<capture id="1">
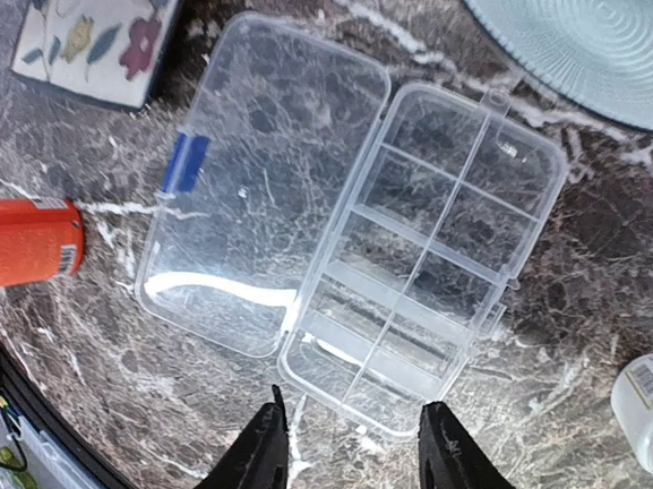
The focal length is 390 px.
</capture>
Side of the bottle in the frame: left.
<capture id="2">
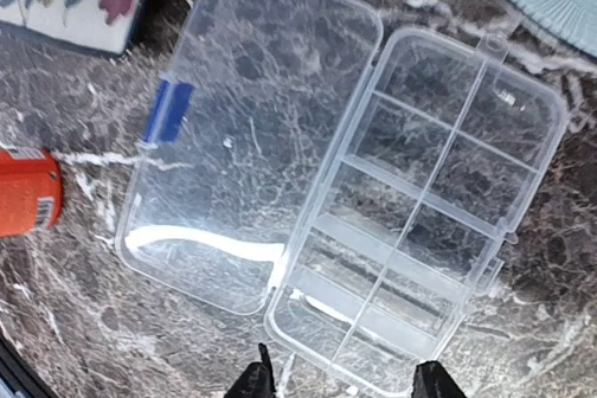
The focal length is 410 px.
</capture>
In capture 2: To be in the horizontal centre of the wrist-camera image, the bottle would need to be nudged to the right.
